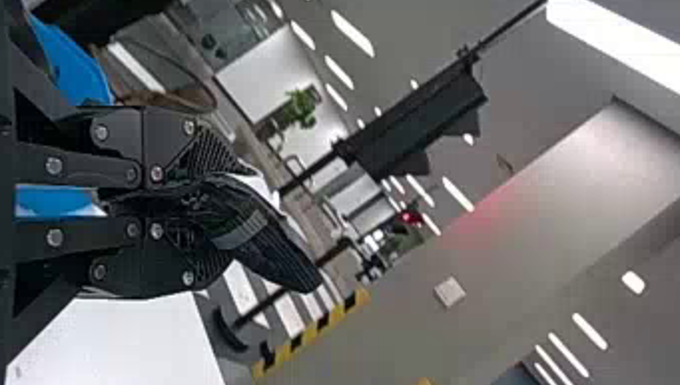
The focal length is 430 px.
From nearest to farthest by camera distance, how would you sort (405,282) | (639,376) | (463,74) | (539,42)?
(463,74), (405,282), (539,42), (639,376)

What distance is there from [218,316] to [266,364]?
394 millimetres

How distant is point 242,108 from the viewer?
311.48 inches

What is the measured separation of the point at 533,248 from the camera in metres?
2.21

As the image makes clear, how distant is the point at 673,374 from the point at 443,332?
3624 millimetres

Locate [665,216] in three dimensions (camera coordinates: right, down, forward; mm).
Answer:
(1718, 126, 2132)

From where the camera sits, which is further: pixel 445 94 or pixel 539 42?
pixel 539 42

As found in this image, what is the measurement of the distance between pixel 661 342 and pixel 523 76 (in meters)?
2.95

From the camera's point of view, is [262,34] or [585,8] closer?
[585,8]

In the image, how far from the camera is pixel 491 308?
213.9cm

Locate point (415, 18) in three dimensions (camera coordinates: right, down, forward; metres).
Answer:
(0.822, -1.871, 4.631)

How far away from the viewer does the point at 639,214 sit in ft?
6.81

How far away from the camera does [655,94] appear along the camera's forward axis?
86.56 inches

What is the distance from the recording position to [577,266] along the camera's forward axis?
6.799 feet

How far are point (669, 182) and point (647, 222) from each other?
0.26 metres

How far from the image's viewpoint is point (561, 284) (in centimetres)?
206.0

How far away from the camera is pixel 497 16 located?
10.507 feet

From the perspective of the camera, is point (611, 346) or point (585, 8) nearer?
point (585, 8)

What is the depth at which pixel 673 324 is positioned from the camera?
3469 mm

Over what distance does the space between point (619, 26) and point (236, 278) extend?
2943 mm

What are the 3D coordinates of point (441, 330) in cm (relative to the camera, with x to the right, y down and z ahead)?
(52.5, 71.0, 218.1)

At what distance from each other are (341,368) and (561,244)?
4.354 feet

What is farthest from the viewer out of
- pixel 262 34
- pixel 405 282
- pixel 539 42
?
pixel 262 34
